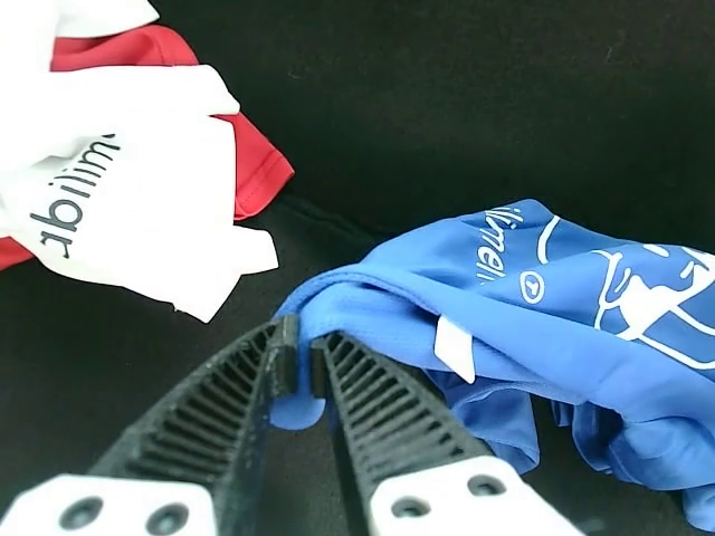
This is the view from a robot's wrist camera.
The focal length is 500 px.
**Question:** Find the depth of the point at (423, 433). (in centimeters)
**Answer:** About 9.0 centimeters.

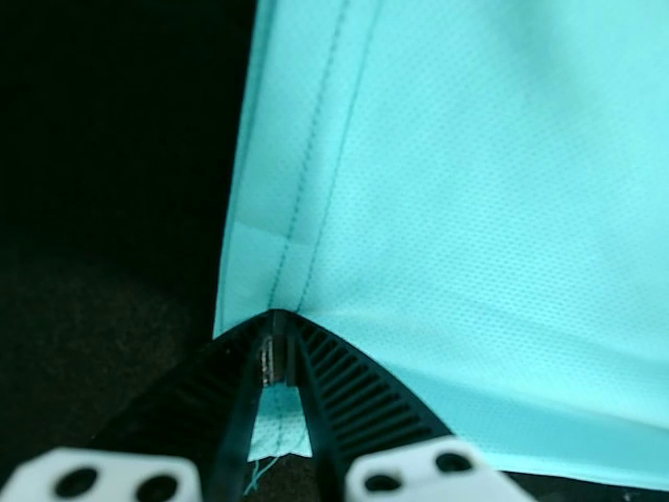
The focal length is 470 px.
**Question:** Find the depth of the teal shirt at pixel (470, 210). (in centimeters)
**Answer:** About 13.3 centimeters.

